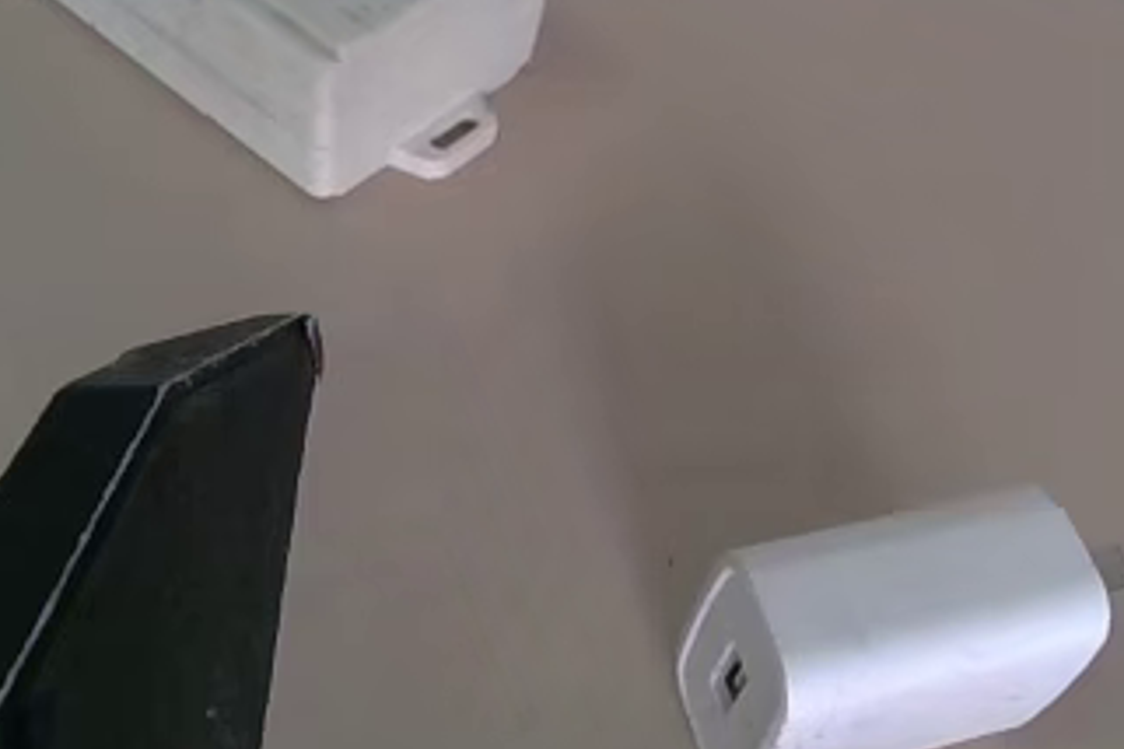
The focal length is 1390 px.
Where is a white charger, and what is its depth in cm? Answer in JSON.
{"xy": [891, 645], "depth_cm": 17.4}
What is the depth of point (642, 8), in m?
0.309
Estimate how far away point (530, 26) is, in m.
0.271
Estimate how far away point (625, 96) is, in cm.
28.8
